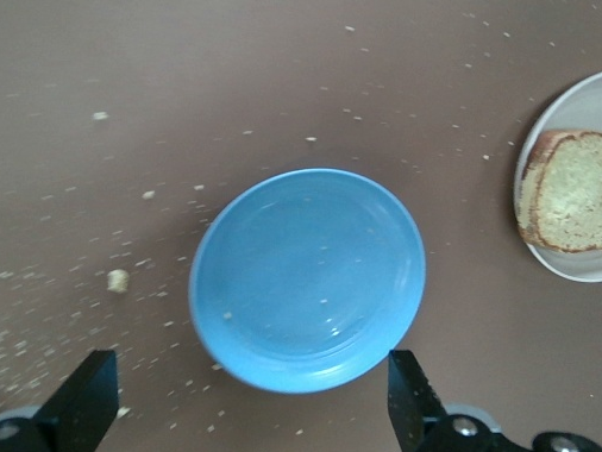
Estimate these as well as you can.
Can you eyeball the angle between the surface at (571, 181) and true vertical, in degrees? 80 degrees
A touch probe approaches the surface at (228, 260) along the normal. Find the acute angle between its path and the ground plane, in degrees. 76 degrees
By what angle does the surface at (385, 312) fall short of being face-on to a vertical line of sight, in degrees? 26 degrees
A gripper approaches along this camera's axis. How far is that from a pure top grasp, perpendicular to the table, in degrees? 21 degrees
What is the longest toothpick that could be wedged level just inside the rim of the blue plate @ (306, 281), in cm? 19 cm
